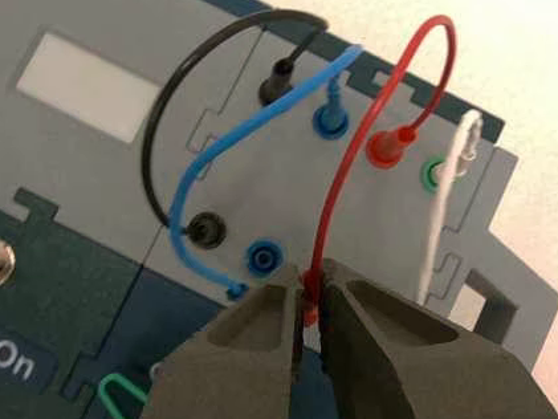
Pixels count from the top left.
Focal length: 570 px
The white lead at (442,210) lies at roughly 19 centimeters from the camera.
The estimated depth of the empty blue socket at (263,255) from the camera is 21 centimeters.
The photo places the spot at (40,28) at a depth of 21 centimeters.
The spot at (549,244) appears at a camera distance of 30 centimeters.
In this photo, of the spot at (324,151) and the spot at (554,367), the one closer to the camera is the spot at (324,151).
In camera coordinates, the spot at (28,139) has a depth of 21 centimeters.
